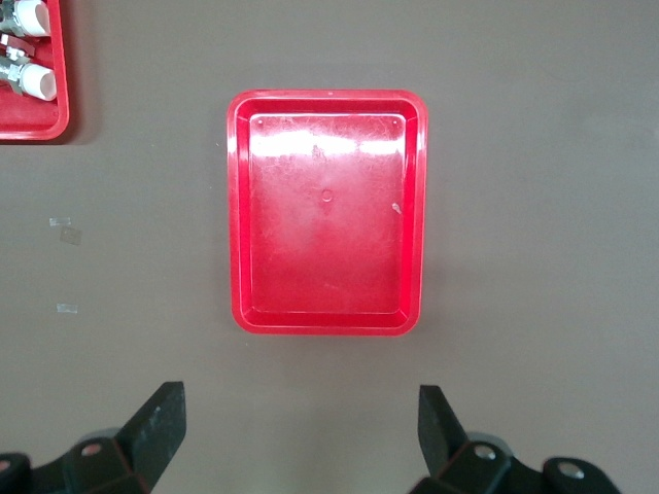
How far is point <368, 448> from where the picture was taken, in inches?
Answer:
24.4
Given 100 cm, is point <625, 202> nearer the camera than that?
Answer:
yes
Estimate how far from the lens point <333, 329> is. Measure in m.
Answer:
0.562
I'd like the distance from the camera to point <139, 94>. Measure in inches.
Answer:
21.7
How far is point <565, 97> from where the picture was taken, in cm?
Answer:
53.9
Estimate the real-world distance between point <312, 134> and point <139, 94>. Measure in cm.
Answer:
24.8
